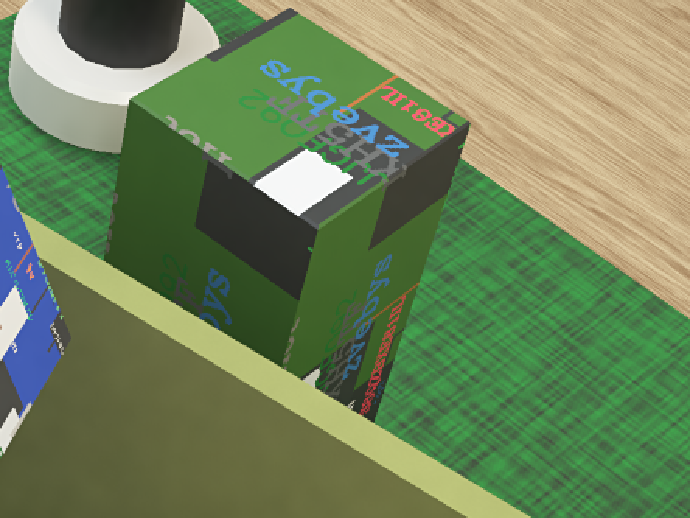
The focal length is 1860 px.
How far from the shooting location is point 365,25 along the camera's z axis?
7.209ft

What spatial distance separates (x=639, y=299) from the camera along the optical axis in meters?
0.81

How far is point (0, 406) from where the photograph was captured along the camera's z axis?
425 mm

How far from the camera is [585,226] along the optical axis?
6.586 feet

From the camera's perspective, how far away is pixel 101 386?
525mm

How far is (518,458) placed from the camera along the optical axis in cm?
72.9

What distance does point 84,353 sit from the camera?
522 millimetres

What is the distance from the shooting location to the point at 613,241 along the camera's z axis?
1998 millimetres
